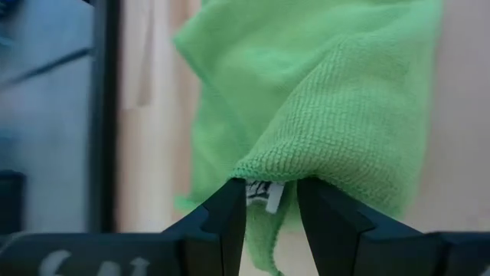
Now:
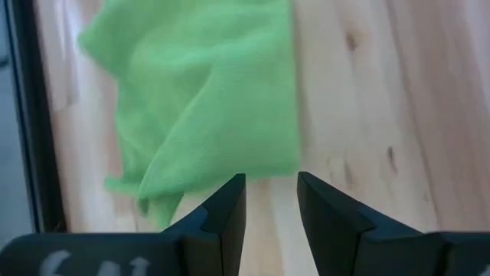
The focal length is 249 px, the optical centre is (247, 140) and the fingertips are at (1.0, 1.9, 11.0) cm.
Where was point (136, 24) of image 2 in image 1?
[239, 26]
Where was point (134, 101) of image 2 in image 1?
[217, 109]
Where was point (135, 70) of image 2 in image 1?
[225, 73]
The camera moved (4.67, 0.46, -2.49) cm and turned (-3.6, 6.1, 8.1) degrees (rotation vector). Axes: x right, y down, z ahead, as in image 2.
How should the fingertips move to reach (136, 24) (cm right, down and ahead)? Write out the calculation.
Same point in image 1: (239, 26)
Lens distortion: small
With the camera's turn undone = (239, 26) rotated by (3.6, -6.1, -8.1) degrees = (194, 9)
Shift in x = 194 - 136 = 58 px
Pixels from centre = 194 - 247 = -53 px
Depth = (focal length * move right - pixels from centre * move ahead) / shift = (249 * 4.67 - (-53) * (-2.49)) / 58 = (1162.83 - 131.97) / 58 = 1030.86 / 58 = 17.8 cm
Right of the camera = (x - centre x) * depth / focal length = (136 - 247) * 17.8 / 249 = -7.9 cm
Down from the camera = (y - centre y) * depth / focal length = (24 - 140) * 17.8 / 249 = -8.3 cm
Offset = (right, down, depth) - fingertips = (-7.9, -8.3, 17.8) - (1.0, 1.9, 11.0) = (-8.9, -10.2, 6.8) cm
Is that point where the fingertips would close? no
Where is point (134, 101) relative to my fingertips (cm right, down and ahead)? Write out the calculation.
Same point in image 1: (217, 109)
Lens distortion: small
With the camera's turn undone = (217, 109) rotated by (3.6, -6.1, -8.1) degrees = (184, 99)
Shift in x = 184 - 134 = 50 px
Pixels from centre = 184 - 247 = -63 px
Depth = (focal length * move right - pixels from centre * move ahead) / shift = (249 * 4.67 - (-63) * (-2.49)) / 50 = (1162.83 - 156.87) / 50 = 1005.96 / 50 = 20.1 cm
Right of the camera = (x - centre x) * depth / focal length = (134 - 247) * 20.1 / 249 = -9.1 cm
Down from the camera = (y - centre y) * depth / focal length = (101 - 140) * 20.1 / 249 = -3.1 cm
Offset = (right, down, depth) - fingertips = (-9.1, -3.1, 20.1) - (1.0, 1.9, 11.0) = (-10.1, -5.0, 9.1) cm
Is that point where the fingertips would close? no
